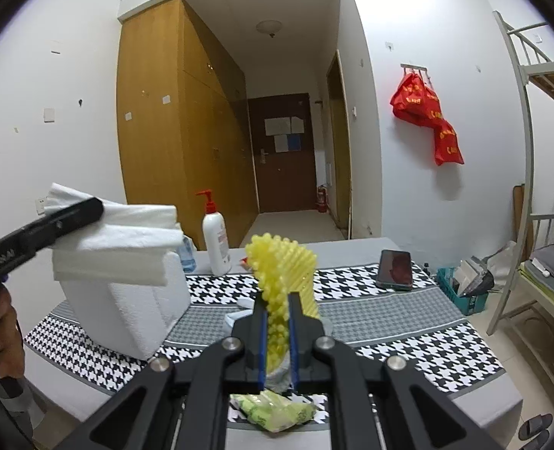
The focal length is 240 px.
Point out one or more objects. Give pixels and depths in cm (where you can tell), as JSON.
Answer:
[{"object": "white folded tissue", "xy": [124, 230], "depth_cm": 14.8}, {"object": "pump bottle", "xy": [217, 241], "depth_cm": 51.2}, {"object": "yellow foam net sleeve", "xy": [282, 268]}, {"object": "table", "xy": [391, 321], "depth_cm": 31.8}]

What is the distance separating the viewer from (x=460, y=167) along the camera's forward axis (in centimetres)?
120.6

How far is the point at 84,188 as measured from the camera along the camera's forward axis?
1.126 metres

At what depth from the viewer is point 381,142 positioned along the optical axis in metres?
1.240

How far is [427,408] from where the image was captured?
4.3 cm

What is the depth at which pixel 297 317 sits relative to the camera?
9.6 centimetres

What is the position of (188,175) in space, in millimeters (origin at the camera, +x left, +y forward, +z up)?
(624, 1547, 353)

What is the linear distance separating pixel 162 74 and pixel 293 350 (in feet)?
6.073

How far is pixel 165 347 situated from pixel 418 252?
160.7cm

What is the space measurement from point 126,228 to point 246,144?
3.582m

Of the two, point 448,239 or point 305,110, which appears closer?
point 448,239

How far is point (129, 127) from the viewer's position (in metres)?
1.405

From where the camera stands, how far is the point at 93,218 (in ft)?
0.432

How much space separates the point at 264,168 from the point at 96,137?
2967 mm

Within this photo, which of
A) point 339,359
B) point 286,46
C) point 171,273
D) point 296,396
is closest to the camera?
point 339,359

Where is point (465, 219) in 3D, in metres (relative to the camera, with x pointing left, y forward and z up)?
(-1.386, 1.303, 0.062)

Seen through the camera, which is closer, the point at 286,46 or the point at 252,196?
the point at 286,46

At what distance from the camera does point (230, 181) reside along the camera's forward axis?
100.65 inches
